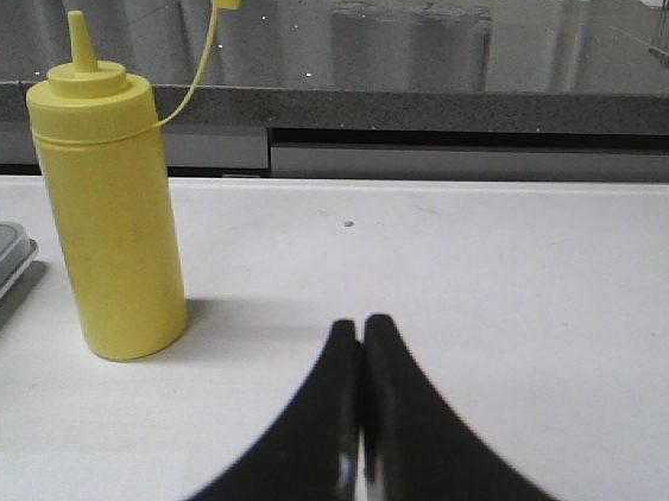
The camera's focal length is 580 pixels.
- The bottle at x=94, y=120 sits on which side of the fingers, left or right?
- Left, judging by the image.
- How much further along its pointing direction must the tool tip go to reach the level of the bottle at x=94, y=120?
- About 18.7 centimeters.
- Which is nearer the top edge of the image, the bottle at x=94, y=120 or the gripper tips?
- The bottle at x=94, y=120 is closer to the top edge than the gripper tips.
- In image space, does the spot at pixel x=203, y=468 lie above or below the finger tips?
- The spot at pixel x=203, y=468 appears below the finger tips in the photo.
